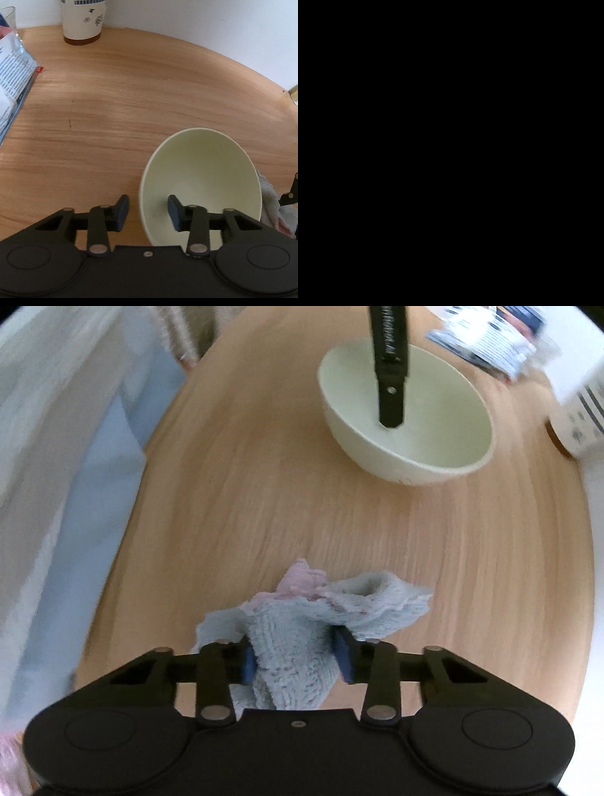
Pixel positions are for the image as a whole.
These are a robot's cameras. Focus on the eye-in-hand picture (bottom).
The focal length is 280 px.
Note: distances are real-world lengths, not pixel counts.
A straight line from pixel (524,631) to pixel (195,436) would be 33.9 cm long.
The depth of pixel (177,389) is 21.6 cm.
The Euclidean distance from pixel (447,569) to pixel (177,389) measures 29.8 cm.
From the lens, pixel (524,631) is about 18.6 cm away.
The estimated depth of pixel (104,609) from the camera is 18.2 cm.
